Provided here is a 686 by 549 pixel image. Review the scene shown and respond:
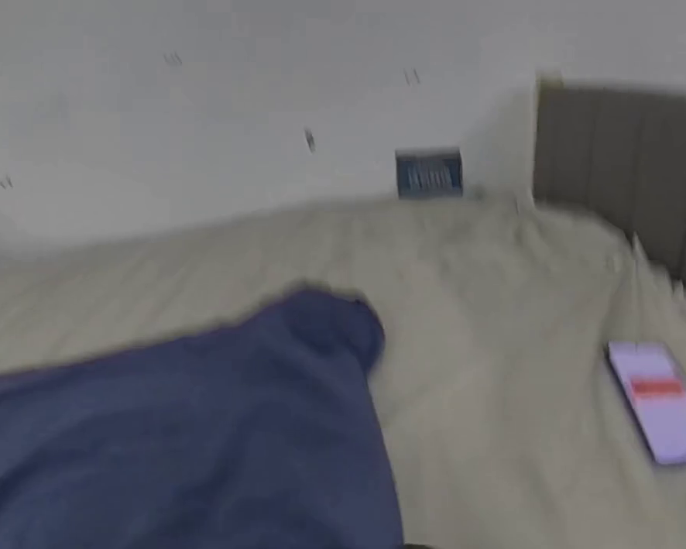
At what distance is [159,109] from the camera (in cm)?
110.1

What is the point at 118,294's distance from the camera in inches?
29.25

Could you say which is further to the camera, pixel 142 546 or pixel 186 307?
pixel 186 307

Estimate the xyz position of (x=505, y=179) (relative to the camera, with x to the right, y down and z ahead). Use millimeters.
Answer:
(451, -282, 1182)

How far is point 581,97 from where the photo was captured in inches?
30.75

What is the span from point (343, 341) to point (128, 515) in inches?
11.02

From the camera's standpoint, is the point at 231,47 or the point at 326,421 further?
the point at 231,47

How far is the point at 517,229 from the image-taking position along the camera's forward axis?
78.1 cm

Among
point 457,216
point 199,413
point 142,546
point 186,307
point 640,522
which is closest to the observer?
point 640,522

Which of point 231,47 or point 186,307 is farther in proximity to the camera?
point 231,47

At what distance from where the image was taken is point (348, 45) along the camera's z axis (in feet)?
3.465

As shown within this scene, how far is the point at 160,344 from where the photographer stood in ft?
1.742

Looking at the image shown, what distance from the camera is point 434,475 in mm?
315

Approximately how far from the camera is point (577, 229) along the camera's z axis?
0.713 m

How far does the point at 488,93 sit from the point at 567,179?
383 mm

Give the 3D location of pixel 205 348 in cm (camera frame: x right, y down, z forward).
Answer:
(-16.3, 8.3, 50.0)

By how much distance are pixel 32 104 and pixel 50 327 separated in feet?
2.776

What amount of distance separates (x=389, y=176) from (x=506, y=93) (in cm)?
39.6

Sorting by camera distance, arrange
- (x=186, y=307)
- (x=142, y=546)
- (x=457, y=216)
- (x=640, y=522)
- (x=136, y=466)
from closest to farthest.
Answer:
(x=640, y=522)
(x=142, y=546)
(x=136, y=466)
(x=186, y=307)
(x=457, y=216)

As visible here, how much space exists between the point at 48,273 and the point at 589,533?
1183 mm

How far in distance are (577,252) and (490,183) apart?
57.3cm

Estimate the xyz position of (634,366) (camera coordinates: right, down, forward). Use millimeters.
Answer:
(304, 85, 385)

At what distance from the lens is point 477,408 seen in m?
0.375
